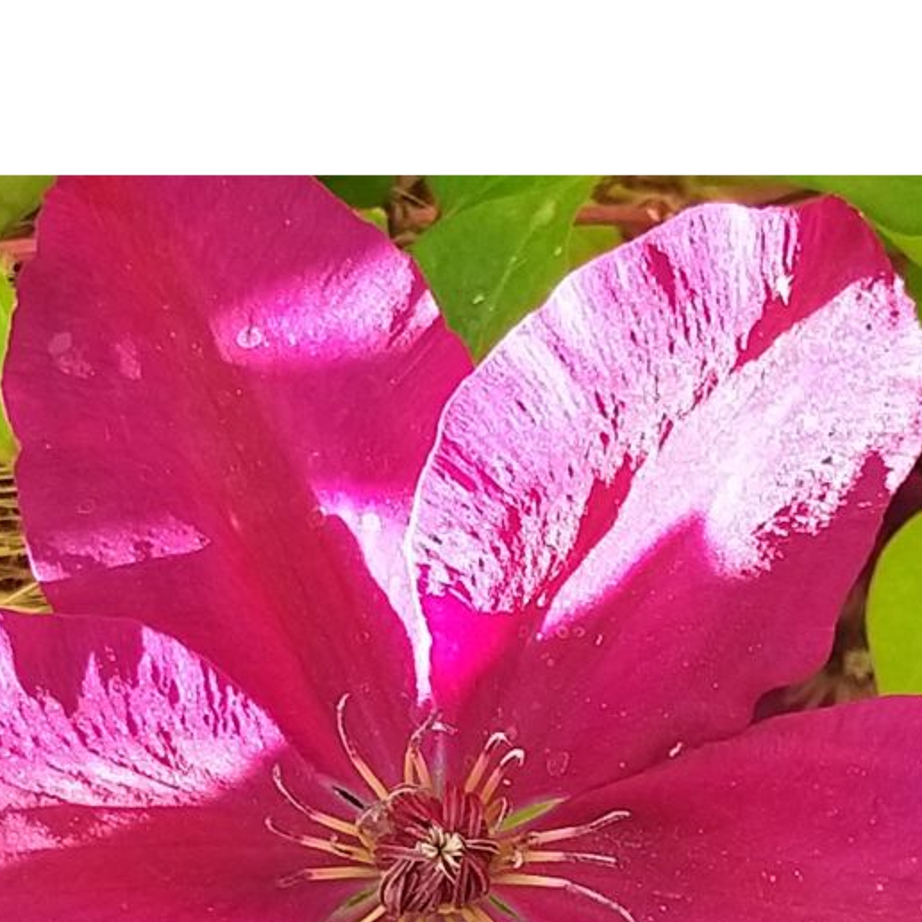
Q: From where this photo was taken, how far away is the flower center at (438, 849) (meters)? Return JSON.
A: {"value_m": 0.256}
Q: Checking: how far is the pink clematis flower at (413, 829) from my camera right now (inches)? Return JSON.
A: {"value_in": 10.1}
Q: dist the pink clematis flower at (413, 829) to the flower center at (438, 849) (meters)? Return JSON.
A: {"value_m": 0.003}
